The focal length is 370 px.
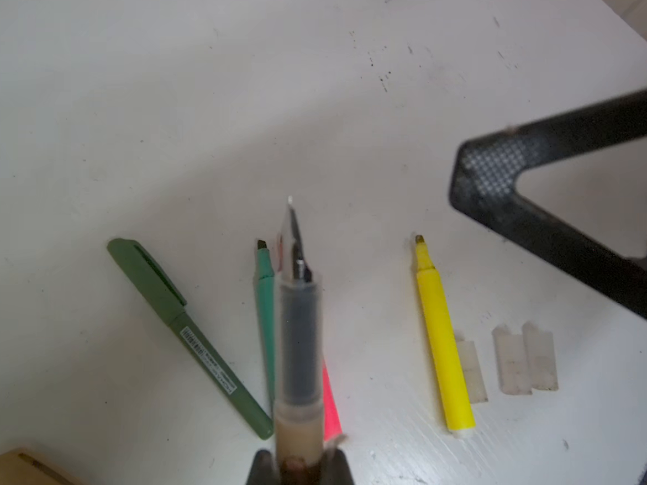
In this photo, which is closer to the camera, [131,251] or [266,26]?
[131,251]

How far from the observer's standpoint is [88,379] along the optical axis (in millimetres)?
185

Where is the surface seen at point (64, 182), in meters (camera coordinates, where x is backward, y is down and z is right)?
(-0.221, -0.035, -0.161)

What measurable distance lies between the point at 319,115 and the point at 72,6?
19.9 cm

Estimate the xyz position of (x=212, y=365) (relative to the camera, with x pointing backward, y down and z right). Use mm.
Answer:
(-196, 63, -61)

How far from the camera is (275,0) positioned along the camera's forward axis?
327mm

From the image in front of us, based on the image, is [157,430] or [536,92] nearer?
[157,430]

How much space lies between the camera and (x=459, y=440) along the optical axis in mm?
226

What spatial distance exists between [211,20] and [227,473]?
0.305 metres

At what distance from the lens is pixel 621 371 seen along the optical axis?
0.908 feet

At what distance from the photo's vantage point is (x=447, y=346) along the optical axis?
0.234m

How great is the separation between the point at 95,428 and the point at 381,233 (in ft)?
0.667

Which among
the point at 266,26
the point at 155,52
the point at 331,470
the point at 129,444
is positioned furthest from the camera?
the point at 266,26

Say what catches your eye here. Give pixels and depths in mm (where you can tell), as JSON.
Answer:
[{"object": "tan pen", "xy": [297, 343]}, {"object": "dark green pen", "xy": [189, 338], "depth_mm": 197}]

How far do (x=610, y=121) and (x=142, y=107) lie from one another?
259mm

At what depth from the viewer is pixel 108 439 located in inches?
6.99

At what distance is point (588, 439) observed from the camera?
0.820 ft

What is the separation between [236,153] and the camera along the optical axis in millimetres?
260
